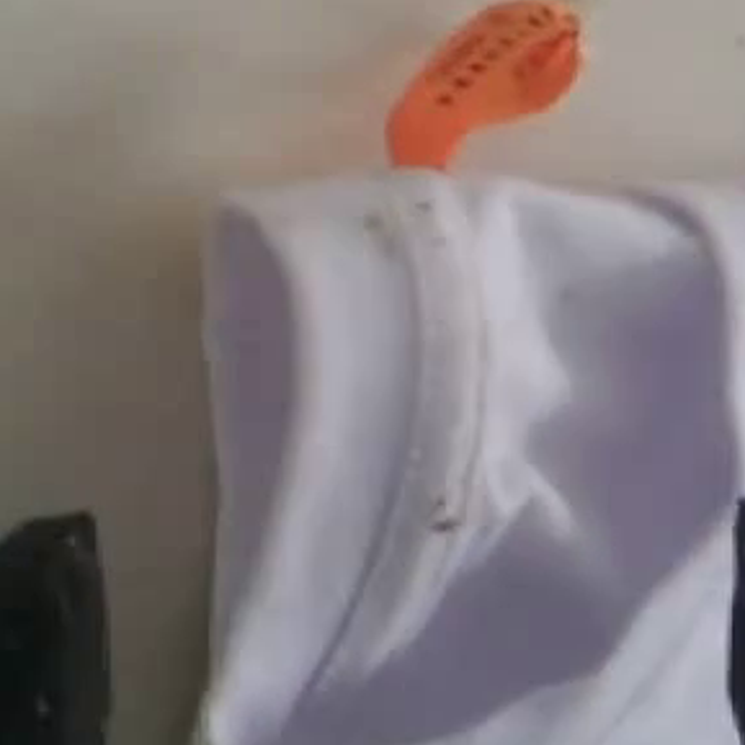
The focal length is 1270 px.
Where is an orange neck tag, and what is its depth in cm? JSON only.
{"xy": [483, 76], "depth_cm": 18.3}
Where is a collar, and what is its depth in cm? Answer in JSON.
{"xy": [444, 349], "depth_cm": 14.8}
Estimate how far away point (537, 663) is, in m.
0.160
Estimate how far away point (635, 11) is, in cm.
23.6
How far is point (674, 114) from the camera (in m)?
0.239
